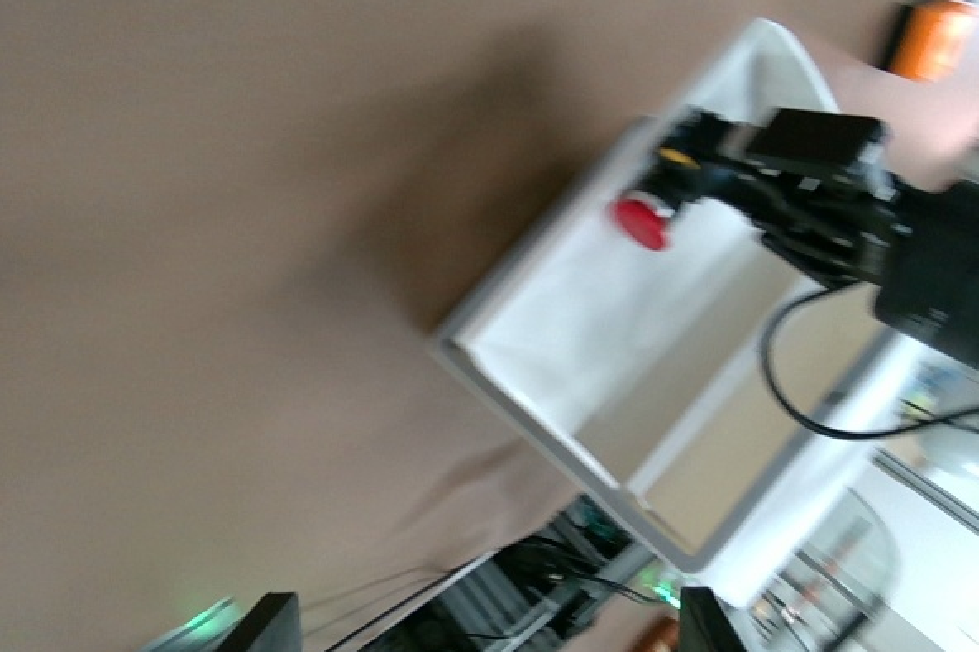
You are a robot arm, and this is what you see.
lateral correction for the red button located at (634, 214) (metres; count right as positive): 0.068
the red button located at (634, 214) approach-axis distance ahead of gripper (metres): 0.219
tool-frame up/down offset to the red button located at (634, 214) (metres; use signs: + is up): 0.129
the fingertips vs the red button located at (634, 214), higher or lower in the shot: lower
